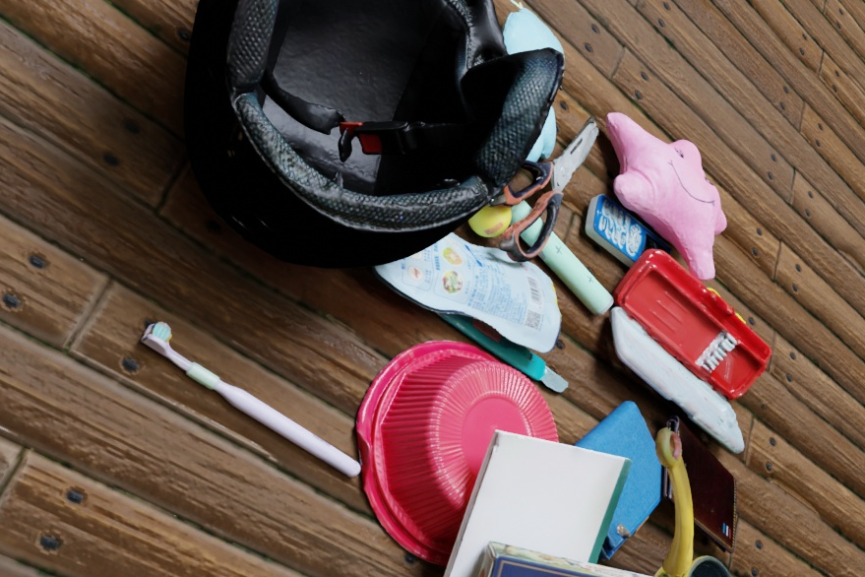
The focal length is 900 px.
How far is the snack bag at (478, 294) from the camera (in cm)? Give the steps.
Edges: (374, 268), (557, 341)
True size ~ 17.1 cm
Size in the image = sqrt((557 - 374)**2 + (341 - 268)**2) = 197 px
Depth = focal length * true size / size in the image = 900 * 17.1 / 197 = 78.1 cm
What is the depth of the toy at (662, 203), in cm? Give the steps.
Edges: (606, 116), (724, 229)
True size ~ 17.7 cm
Size in the image = sqrt((724 - 606)**2 + (229 - 116)**2) = 163 px
Depth = focal length * true size / size in the image = 900 * 17.7 / 163 = 97.7 cm
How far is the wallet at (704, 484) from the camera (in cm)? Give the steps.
Edges: (672, 416), (732, 551)
True size ~ 15.0 cm
Size in the image = sqrt((732 - 672)**2 + (551 - 416)**2) = 148 px
Depth = focal length * true size / size in the image = 900 * 15.0 / 148 = 91.2 cm
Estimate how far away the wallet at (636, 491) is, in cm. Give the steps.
Edges: (629, 401), (600, 559)
True size ~ 15.2 cm
Size in the image = sqrt((629 - 600)**2 + (559 - 401)**2) = 161 px
Depth = focal length * true size / size in the image = 900 * 15.2 / 161 = 85.0 cm
